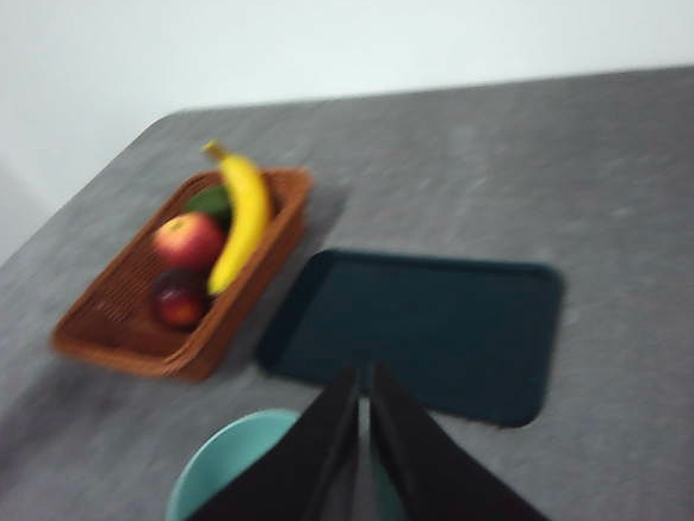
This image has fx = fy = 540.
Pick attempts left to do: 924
> Let me know the depth of the dark maroon plum at (180,299). [inches]
21.1 inches
> Checking: how far is the spot at pixel (539,141) from the spot at pixel (240,502) (inches)?
24.6 inches
> Camera distance of the dark tray at (428,324) (inches)?
19.0 inches
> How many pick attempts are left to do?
There are 924 pick attempts left to do.
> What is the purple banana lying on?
The banana is yellow; it's in a basket with other fruit.
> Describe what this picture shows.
A gripper reaches over a grey surface with a teal bowl, a dark rectangular tray and a brown basket of fruit.
> Could you work out the distance between the brown wicker basket at (121,324) and the spot at pixel (104,340) (inches)?
0.9 inches
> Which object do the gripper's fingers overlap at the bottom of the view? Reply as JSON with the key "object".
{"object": "bowl"}
